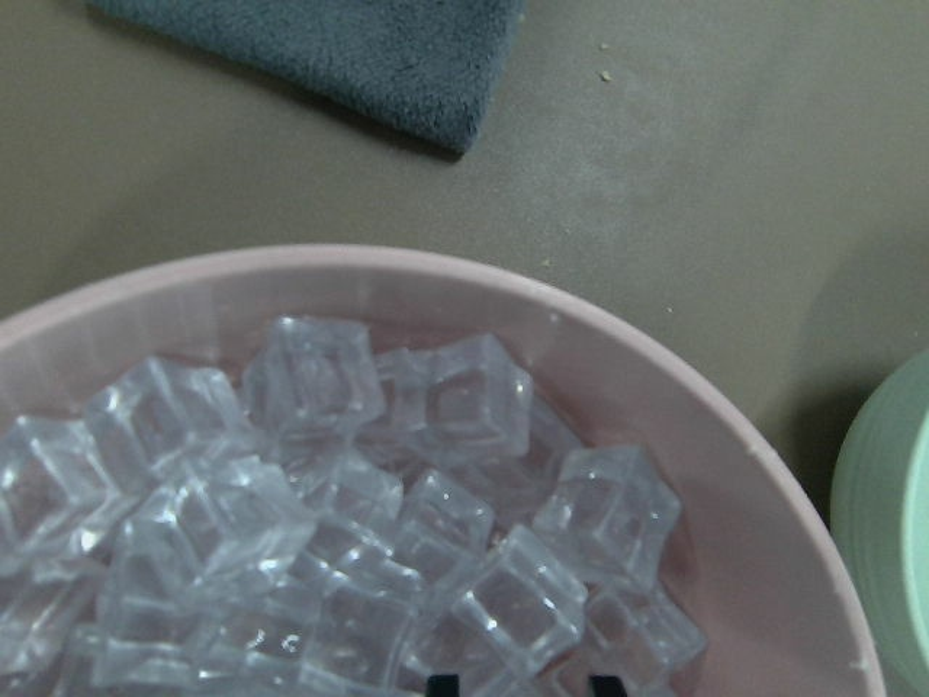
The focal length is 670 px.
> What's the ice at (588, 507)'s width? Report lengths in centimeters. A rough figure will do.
Approximately 3 centimeters.
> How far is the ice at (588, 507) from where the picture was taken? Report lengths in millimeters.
Approximately 172 millimeters.
